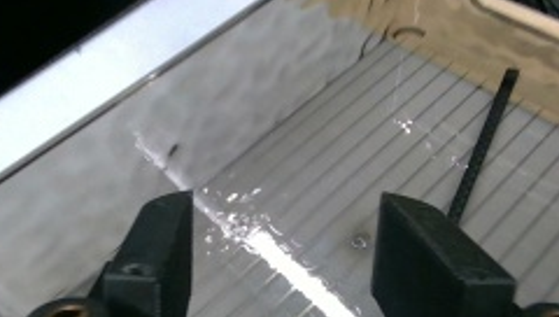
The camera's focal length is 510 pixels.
What's the depth to the spot at (x=157, y=19)?
Answer:
32.9 cm
Report the depth difference of the spot at (x=124, y=47) with respect to the spot at (x=73, y=152).
Answer:
13.8 cm
distance camera the spot at (x=506, y=108)
Answer:
26.1 cm
If you measured straight from the spot at (x=124, y=47) to the spot at (x=73, y=152) with a ruler, what would you get?
Answer:
15.5 cm
